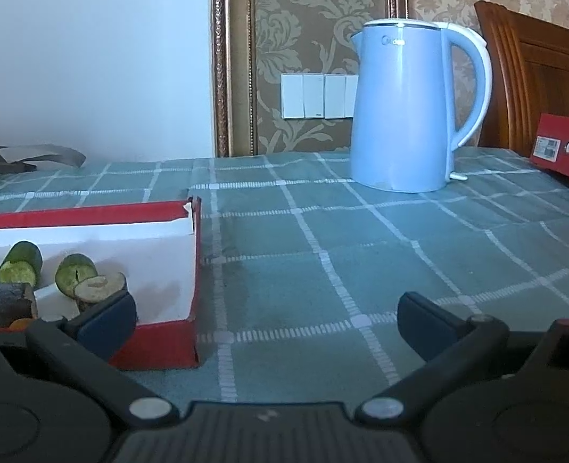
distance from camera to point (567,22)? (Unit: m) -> About 0.863 metres.
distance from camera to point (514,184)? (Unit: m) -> About 0.540 metres.
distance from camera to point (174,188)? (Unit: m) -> About 0.516 metres.
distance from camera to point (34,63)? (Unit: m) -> About 0.672 metres.
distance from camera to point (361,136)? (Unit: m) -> About 0.534 metres.
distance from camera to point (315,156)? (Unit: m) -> About 0.665 metres.
